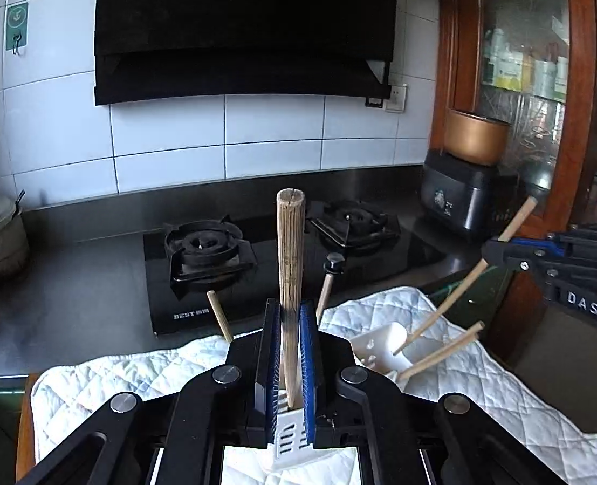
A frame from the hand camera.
Between the white slotted holder at pixel column 288, row 437 and the white quilted mat at pixel column 531, row 410, the nearer to the camera turns out to be the white slotted holder.
In the comparison between the spot at pixel column 406, row 281 and the spot at pixel column 113, row 302, the closer to the camera is the spot at pixel column 113, row 302.
The camera sees the spot at pixel column 459, row 63 at a depth of 41.4 in.
